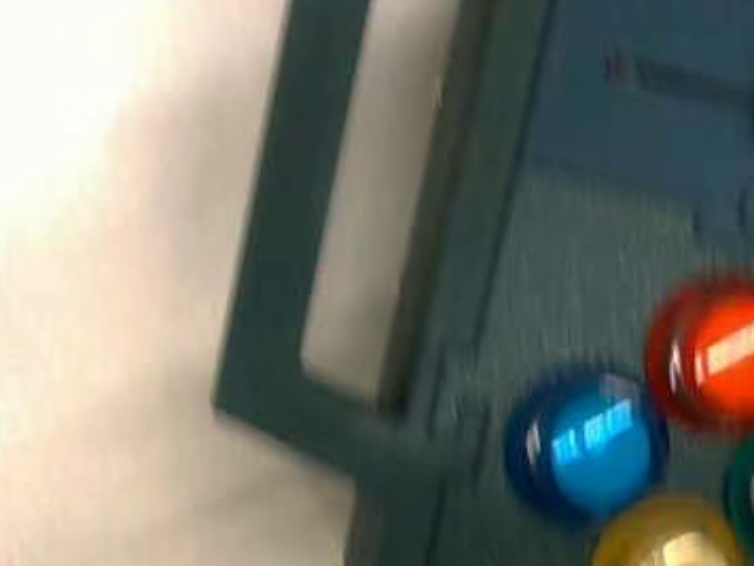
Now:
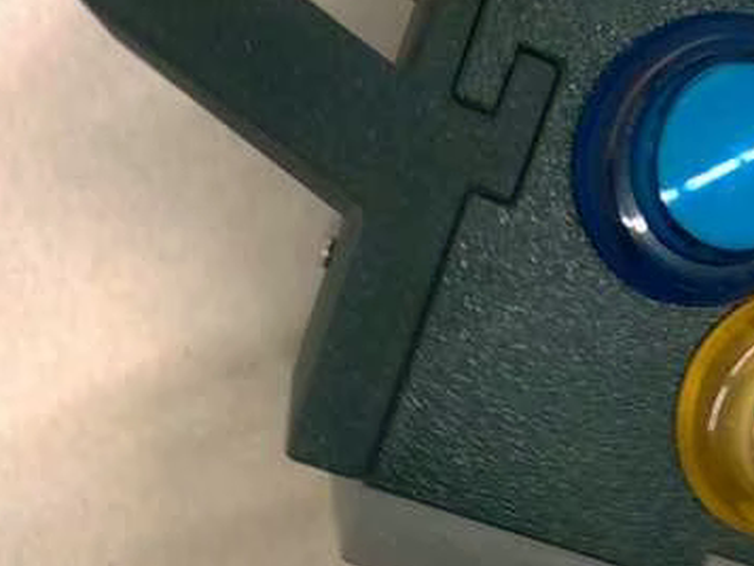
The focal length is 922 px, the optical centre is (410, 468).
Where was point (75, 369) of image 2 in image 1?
[154, 479]
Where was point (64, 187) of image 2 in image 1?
[149, 350]
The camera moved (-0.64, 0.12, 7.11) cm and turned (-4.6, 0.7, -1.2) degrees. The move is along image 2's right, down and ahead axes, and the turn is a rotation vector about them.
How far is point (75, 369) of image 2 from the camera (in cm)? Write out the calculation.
Match in image 1: (154, 479)
Lens distortion: small
With the camera's turn undone = (154, 479) rotated by (4.6, -0.7, 1.2) degrees = (142, 399)
Disparity in x = 142 - 75 = 67 px
Pixels from centre = 142 - 410 = -268 px
Depth = (focal length * move right - pixels from centre * move ahead) / disparity = (922 * (-0.64) - (-268) * 7.11) / 67 = (-590.08 - (-1905.48)) / 67 = 1315.4 / 67 = 19.6 cm
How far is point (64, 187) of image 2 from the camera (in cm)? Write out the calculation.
Match in image 1: (149, 350)
Lens distortion: small
With the camera's turn undone = (149, 350) rotated by (4.6, -0.7, 1.2) degrees = (136, 268)
Disparity in y = 268 - 187 = 81 px
Pixels from centre = 268 - 468 = -200 px
Depth = (focal length * move down - pixels from centre * move ahead) / disparity = (922 * 0.12 - (-200) * 7.11) / 81 = (110.64 - (-1422)) / 81 = 1532.64 / 81 = 18.9 cm
